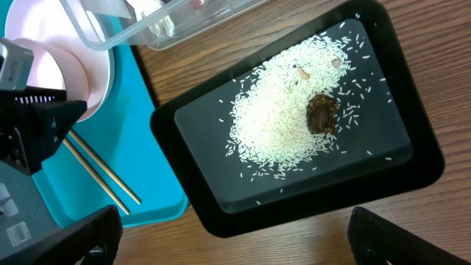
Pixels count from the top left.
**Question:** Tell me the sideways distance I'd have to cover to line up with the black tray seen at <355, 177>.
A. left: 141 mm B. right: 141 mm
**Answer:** B

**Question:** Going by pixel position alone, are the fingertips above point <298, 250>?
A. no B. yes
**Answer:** B

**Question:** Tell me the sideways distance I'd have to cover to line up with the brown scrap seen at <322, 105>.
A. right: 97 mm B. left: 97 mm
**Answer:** A

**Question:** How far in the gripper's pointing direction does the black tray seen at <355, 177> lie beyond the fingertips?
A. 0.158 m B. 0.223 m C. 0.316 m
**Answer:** A

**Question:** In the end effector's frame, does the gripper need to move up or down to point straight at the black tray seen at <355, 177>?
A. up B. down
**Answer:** B

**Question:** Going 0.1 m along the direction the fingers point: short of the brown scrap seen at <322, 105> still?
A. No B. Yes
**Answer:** B

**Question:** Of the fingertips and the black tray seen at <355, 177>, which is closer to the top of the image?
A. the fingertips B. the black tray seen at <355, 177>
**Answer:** B

